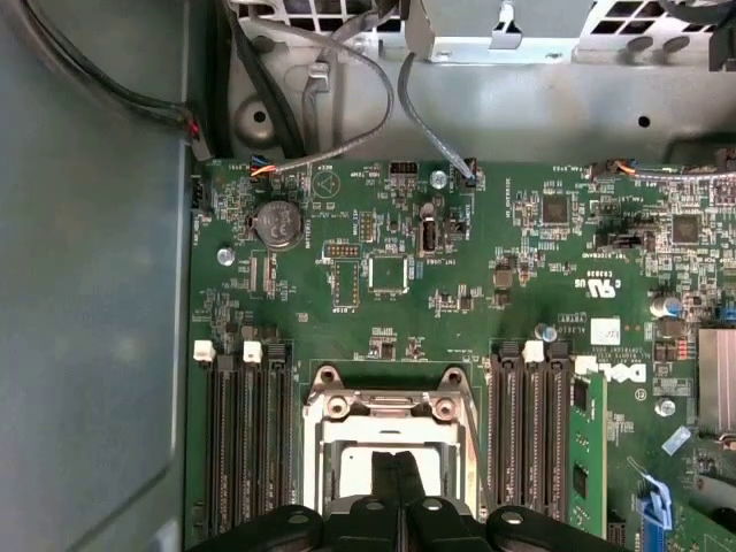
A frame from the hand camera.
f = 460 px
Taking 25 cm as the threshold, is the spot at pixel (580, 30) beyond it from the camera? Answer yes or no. No
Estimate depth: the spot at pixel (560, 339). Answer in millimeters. 200
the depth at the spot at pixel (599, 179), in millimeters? 201
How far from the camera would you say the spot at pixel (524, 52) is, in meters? 0.127
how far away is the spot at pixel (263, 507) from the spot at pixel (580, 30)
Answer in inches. 8.3
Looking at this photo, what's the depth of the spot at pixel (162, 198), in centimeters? 18.3
